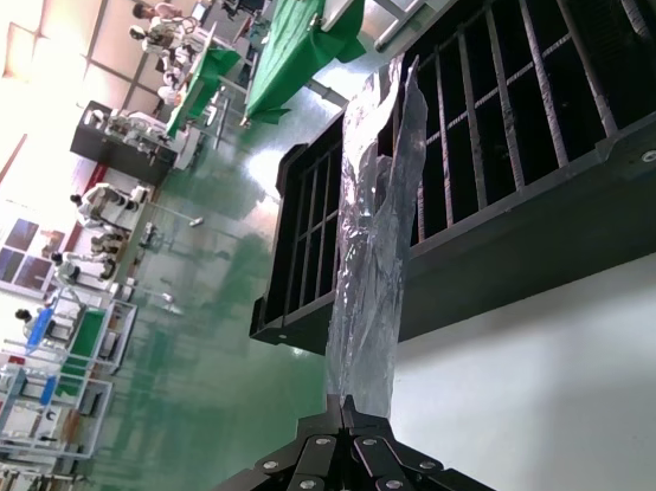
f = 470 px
the table near (563, 373)-pixel (277, 25) closer to camera:
the table near (563, 373)
the crate near (515, 160) distance from lens:
41 centimetres
pixel (103, 425)-pixel (192, 333) closer to camera:
pixel (192, 333)
pixel (523, 270) depth estimate:
45 centimetres
